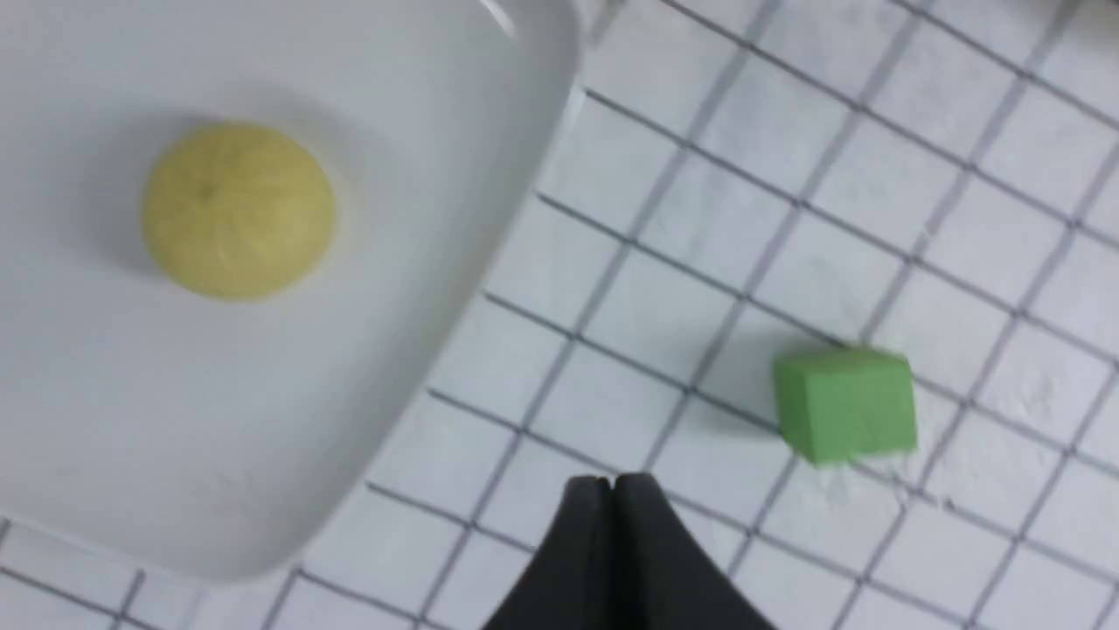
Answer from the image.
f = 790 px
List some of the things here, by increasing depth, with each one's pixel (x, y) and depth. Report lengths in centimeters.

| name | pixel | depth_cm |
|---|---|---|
| yellow potato | [231, 211] | 22.9 |
| green cube | [840, 405] | 25.7 |
| white tray | [144, 419] | 27.0 |

